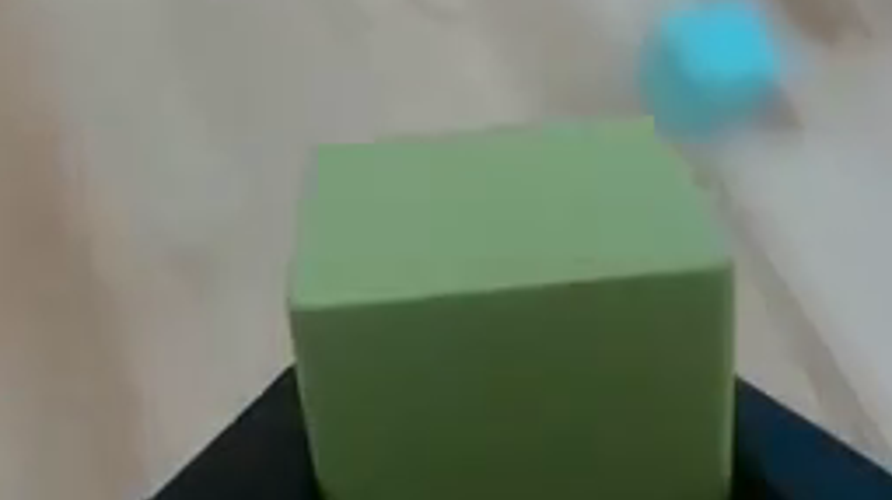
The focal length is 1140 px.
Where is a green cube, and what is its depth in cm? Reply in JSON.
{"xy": [508, 281], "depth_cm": 8.0}
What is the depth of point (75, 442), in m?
0.29
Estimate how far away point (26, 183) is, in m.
0.32
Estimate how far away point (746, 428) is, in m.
0.09
